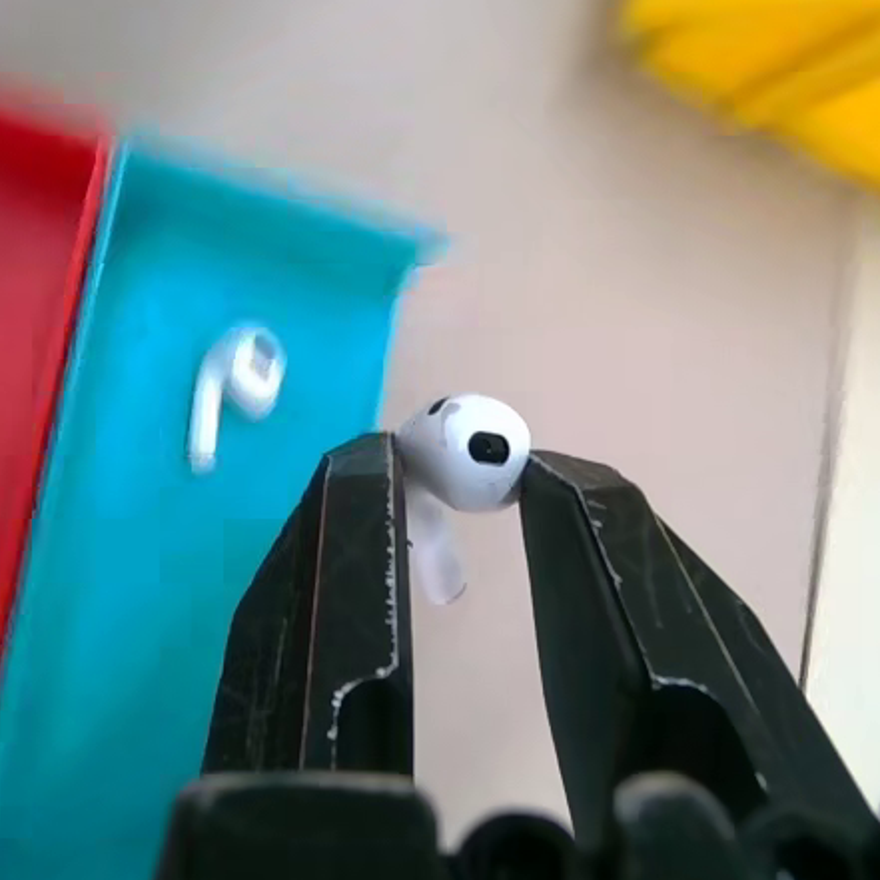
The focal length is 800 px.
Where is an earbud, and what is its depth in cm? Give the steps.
Position in the image: (244, 368)
Edges: (196, 389), (270, 411)
Span in pixels = sqrt((270 - 196)^2 + (411 - 389)^2) = 77 px
True span ≈ 1.7 cm
Depth = focal length * true span / span in pixels = 800 * 1.7 / 77 = 17.7 cm
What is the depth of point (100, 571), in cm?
17.1
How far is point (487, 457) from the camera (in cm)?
10.0
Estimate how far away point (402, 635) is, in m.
0.06
